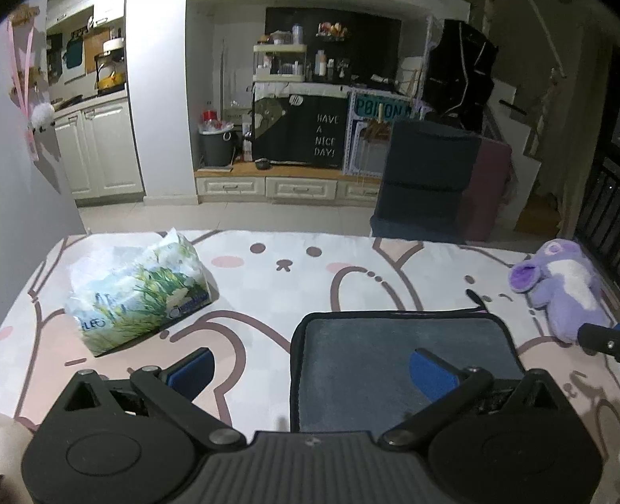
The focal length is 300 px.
farther target (pixel (176, 356), pixel (522, 139)): pixel (522, 139)
the table cover at (272, 278)–the dark chair at (428, 174) distance (mm): 890
the grey towel at (364, 361) range from camera (mm): 304
extra camera distance pixel (128, 228) compared to the tissue pack at (141, 297) (mm): 1493
pixel (112, 298) camera range (mm): 274
